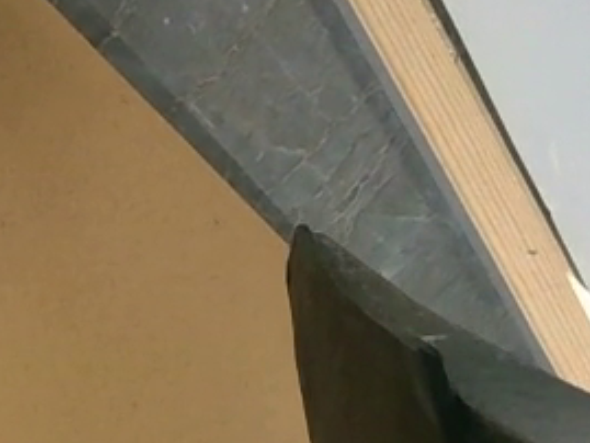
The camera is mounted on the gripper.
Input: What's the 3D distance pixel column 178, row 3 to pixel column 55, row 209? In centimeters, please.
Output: 6.2
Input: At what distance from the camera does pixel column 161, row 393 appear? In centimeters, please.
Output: 27.0
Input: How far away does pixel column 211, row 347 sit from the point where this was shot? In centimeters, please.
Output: 26.8
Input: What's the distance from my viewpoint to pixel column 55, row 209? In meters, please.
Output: 0.237
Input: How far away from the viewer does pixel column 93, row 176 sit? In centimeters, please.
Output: 23.6
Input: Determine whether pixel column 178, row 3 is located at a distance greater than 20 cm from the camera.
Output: yes
